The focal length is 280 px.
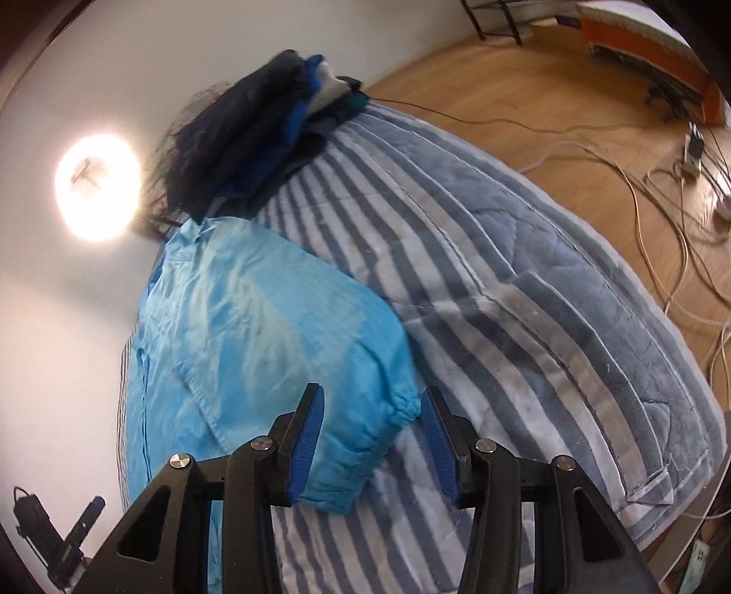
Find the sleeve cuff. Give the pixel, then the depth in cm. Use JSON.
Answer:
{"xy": [392, 411], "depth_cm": 12.9}

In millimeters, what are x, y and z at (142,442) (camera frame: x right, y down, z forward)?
(-399, 229, 339)

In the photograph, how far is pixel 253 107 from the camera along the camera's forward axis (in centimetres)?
25.2

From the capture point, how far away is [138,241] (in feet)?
3.125

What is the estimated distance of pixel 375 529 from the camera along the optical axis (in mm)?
116

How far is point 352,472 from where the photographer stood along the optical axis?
0.419ft

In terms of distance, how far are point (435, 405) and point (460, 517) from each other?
0.205ft

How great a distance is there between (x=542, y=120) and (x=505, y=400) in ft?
2.739

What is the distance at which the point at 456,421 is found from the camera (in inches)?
3.49

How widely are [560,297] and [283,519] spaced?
21.8 centimetres

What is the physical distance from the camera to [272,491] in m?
0.061

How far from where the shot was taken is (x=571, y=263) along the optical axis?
0.397 feet

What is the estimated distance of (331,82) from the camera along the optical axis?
285 millimetres

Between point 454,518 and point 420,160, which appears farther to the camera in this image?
point 420,160

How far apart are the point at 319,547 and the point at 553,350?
0.556 feet

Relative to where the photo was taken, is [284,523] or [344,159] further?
[344,159]

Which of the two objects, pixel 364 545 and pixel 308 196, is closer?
pixel 364 545

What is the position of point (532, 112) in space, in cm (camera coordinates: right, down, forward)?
(48.6, -59.5, 56.2)
